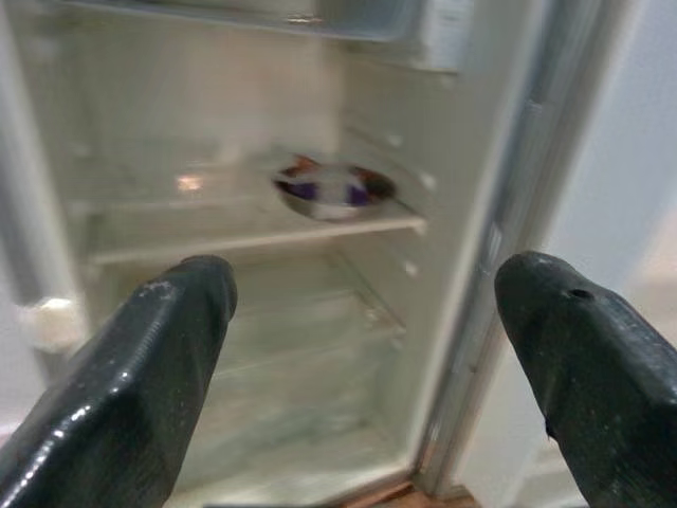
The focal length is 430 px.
The range from the camera to point <370, 445> is 717 mm.
The range from the camera to point <491, 334> is 498 mm.
The range from the camera to point <335, 156> is 683 mm.
The range from the camera to point <372, 296> is 668 mm.
The range from the camera to point <423, 469> is 658 mm.
The range from the camera to point <59, 323> is 321 mm.
In this image, the depth of point <477, 325> is roughly 500 mm.
